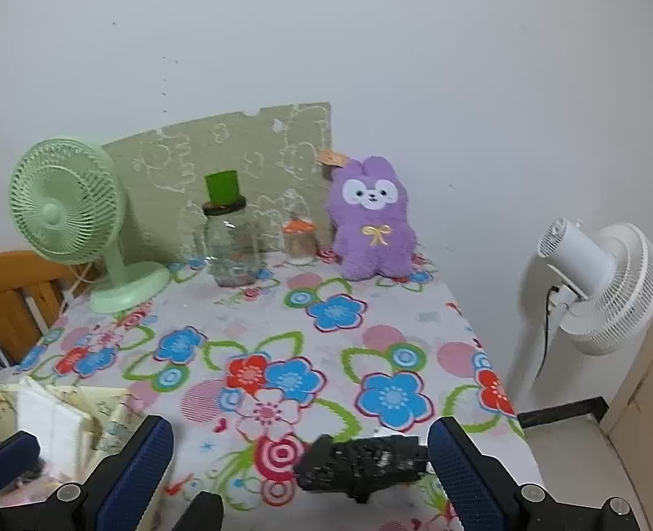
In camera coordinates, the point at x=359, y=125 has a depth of 60.7cm.
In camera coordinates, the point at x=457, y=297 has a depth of 76.7cm.
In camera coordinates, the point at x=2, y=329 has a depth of 70.3cm.
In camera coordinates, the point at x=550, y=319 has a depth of 61.1cm.
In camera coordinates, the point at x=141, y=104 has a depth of 55.6cm.
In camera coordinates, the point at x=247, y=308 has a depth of 50.8cm.
